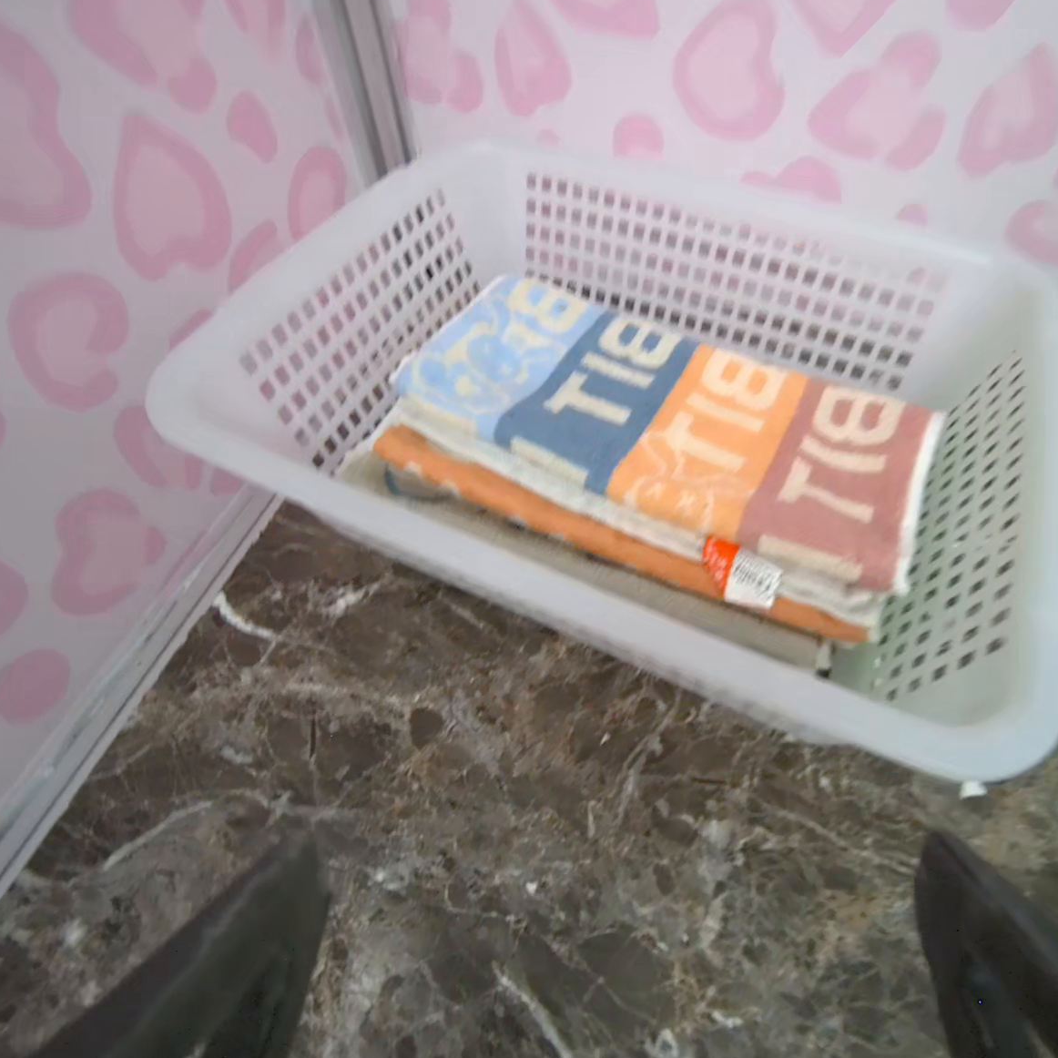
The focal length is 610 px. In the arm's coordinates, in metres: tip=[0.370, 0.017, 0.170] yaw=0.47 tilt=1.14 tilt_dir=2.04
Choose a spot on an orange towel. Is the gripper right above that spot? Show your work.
Orange towel: pixel (409, 454)
Going straight down, the gripper lands at: (601, 971)
Gap right in the picture ≈ -0.098 m
Gap up in the picture ≈ 0.198 m
Picture right, in the arm's axes = (cos(yaw), sin(yaw)) = (cos(0.47), sin(0.47)) = (0.892, 0.453)
Picture up, in the arm's axes = (-sin(yaw), cos(yaw)) = (-0.453, 0.892)
Move = gap right × picture right + gap up × picture up = -0.098 × (0.892, 0.453) + 0.198 × (-0.453, 0.892) = (-0.177, 0.132) m
New position = tip + move = (0.370, 0.017) + (-0.177, 0.132) = (0.193, 0.149) m
Length of the move = √((-0.177)² + 0.132²) = 0.221 m
Lined up (within 0.02 m)? 0.221 ≥ 0.02, so no
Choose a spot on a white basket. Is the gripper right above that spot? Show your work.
White basket: pixel (876, 306)
Going straight down, the gripper lands at: (601, 971)
Gap right in the picture ≈ 0.150 m
Gap up in the picture ≈ 0.276 m
Picture right, in the arm's axes = (cos(yaw), sin(yaw)) = (cos(0.47), sin(0.47)) = (0.892, 0.453)
Picture up, in the arm's axes = (-sin(yaw), cos(yaw)) = (-0.453, 0.892)
Move = gap right × picture right + gap up × picture up = 0.150 × (0.892, 0.453) + 0.276 × (-0.453, 0.892) = (0.009, 0.314) m
New position = tip + move = (0.370, 0.017) + (0.009, 0.314) = (0.379, 0.331) m
Length of the move = √(0.009² + 0.314²) = 0.314 m
Lined up (within 0.02 m)? 0.314 ≥ 0.02, so no
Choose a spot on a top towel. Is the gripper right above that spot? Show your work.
Top towel: pixel (767, 458)
Going straight down, the gripper lands at: (601, 971)
Gap right in the picture ≈ 0.079 m
Gap up in the picture ≈ 0.189 m
Picture right, in the arm's axes = (cos(yaw), sin(yaw)) = (cos(0.47), sin(0.47)) = (0.892, 0.453)
Picture up, in the arm's axes = (-sin(yaw), cos(yaw)) = (-0.453, 0.892)
Move = gap right × picture right + gap up × picture up = 0.079 × (0.892, 0.453) + 0.189 × (-0.453, 0.892) = (-0.015, 0.204) m
New position = tip + move = (0.370, 0.017) + (-0.015, 0.204) = (0.355, 0.221) m
Length of the move = √((-0.015)² + 0.204²) = 0.205 m
Lined up (within 0.02 m)? 0.205 ≥ 0.02, so no
